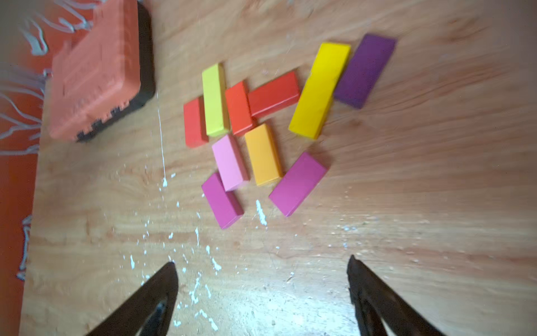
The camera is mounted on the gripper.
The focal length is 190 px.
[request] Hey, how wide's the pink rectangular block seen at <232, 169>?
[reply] Around 3.4 centimeters across.
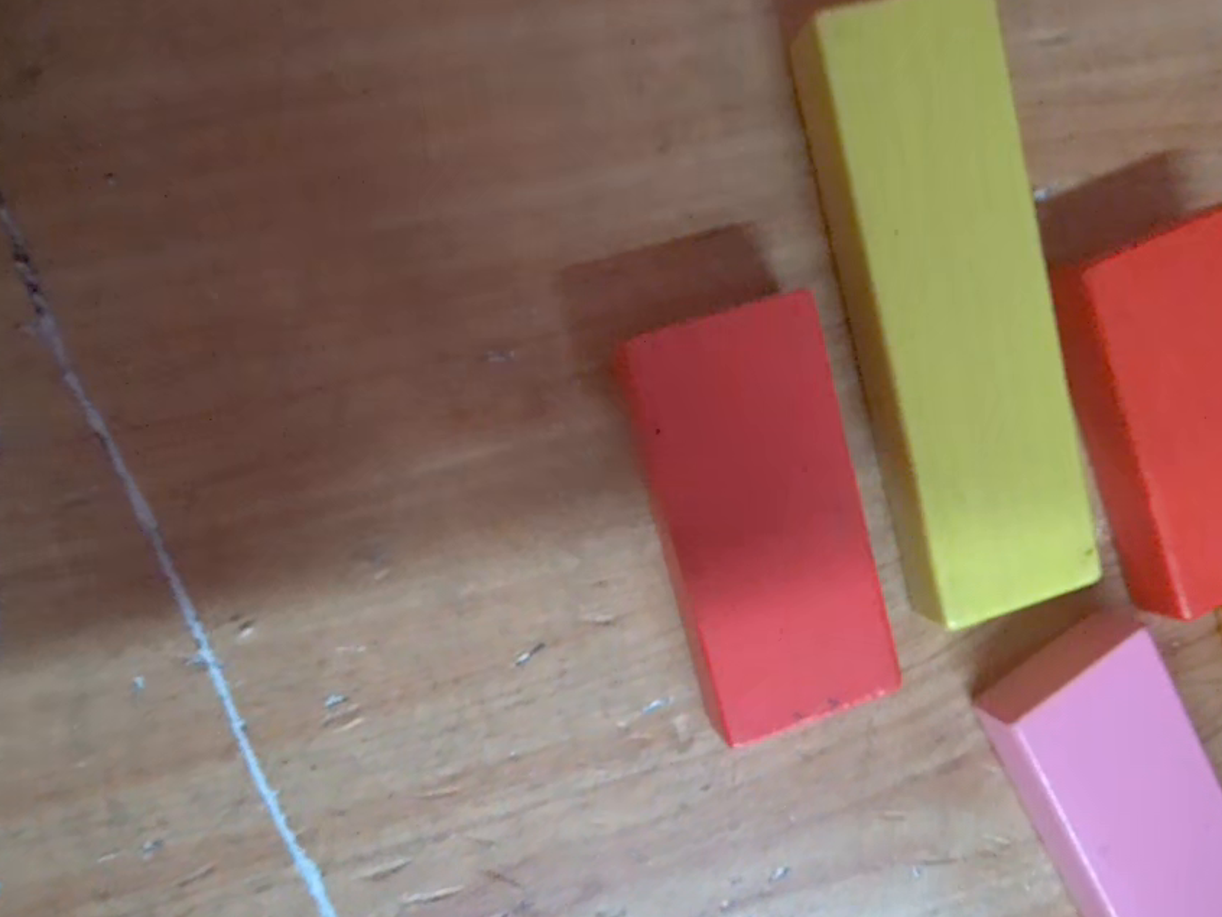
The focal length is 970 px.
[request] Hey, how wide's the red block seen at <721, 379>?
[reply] Around 3.0 centimeters across.
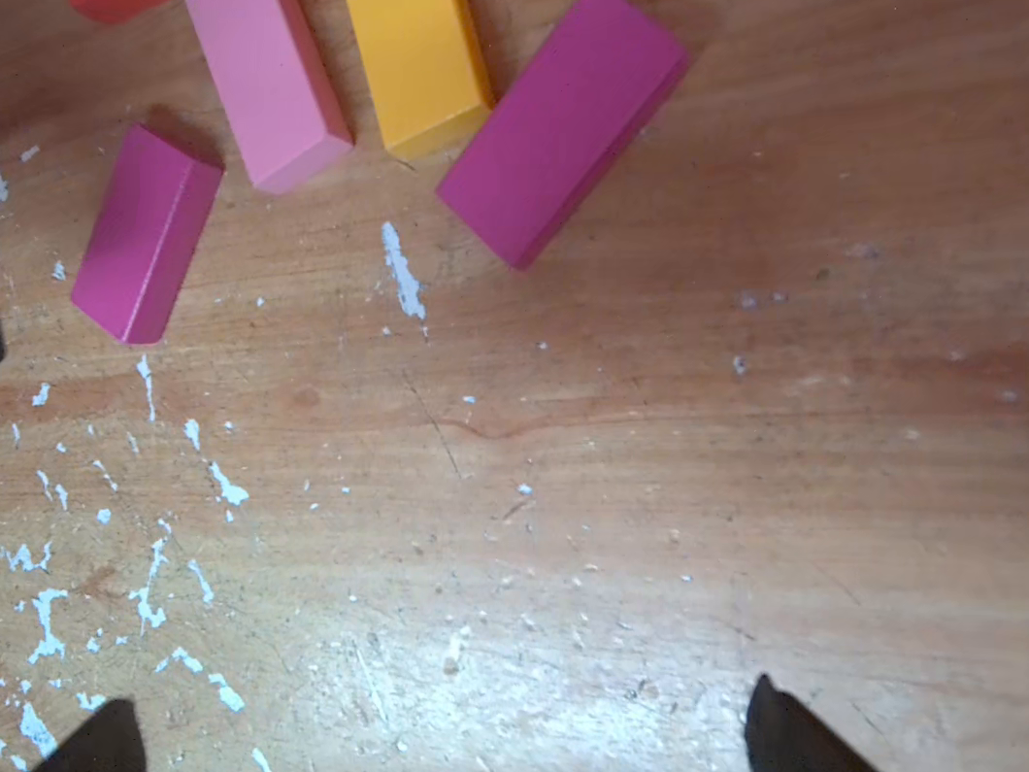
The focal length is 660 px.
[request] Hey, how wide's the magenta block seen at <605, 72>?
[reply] Around 3.0 centimeters across.
